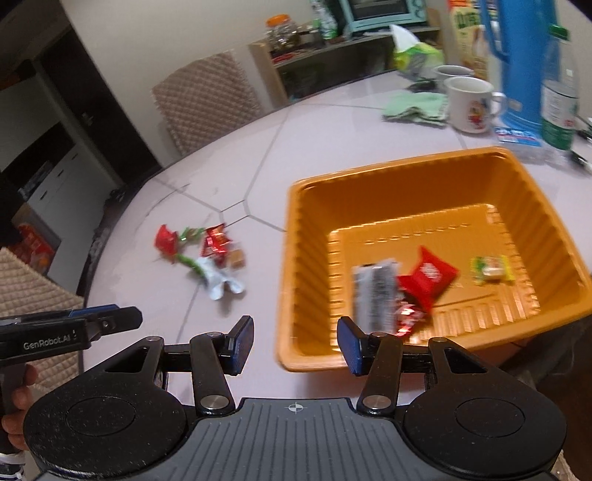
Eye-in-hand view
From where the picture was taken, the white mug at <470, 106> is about 12.9 in away.
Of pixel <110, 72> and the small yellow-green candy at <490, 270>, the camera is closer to the small yellow-green candy at <490, 270>.
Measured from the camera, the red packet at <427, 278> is 8.9 in away.
